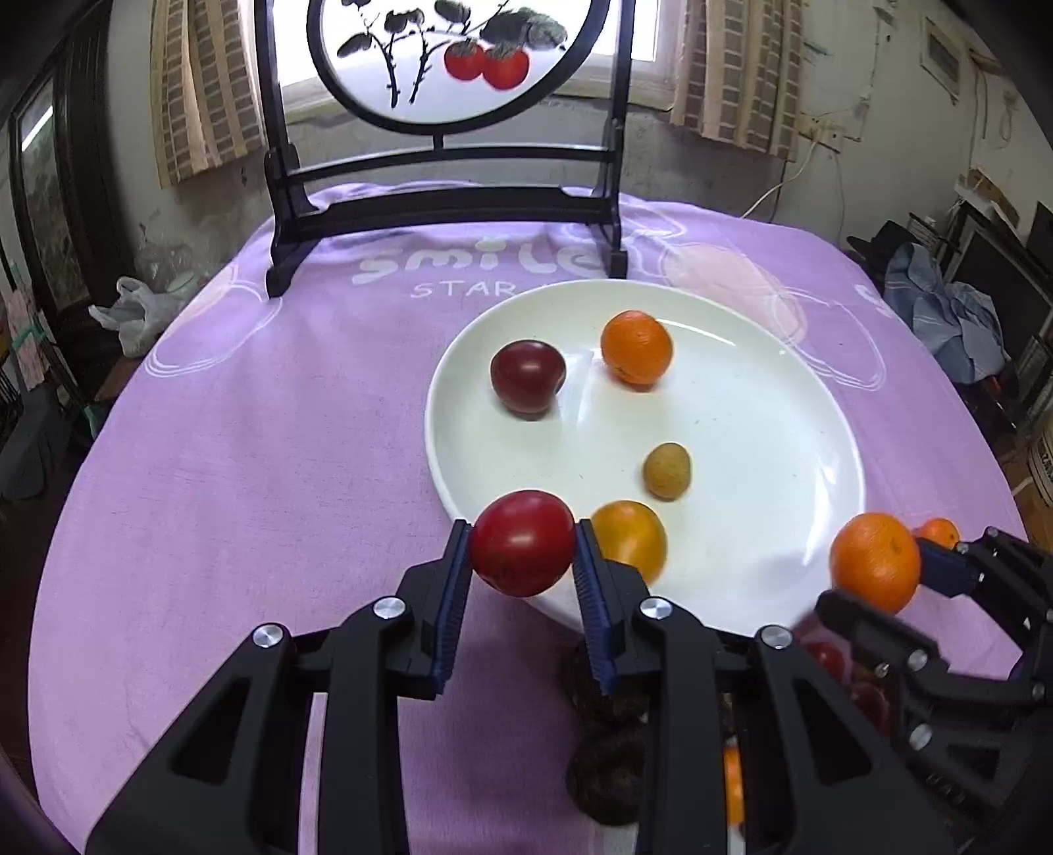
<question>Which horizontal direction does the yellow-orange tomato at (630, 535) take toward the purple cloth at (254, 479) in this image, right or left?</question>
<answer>Left.</answer>
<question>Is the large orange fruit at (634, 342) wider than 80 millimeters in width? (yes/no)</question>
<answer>No.</answer>
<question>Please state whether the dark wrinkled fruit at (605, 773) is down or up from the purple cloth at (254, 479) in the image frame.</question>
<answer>Down.</answer>
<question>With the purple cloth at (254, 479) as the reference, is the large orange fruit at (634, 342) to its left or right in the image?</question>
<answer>Right.</answer>
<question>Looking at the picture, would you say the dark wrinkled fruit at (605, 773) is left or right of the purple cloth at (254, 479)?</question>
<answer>Right.</answer>
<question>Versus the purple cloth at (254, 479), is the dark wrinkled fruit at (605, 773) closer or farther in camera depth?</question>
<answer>Closer.</answer>
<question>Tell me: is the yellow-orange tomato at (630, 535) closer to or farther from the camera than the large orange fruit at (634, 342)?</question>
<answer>Closer.</answer>
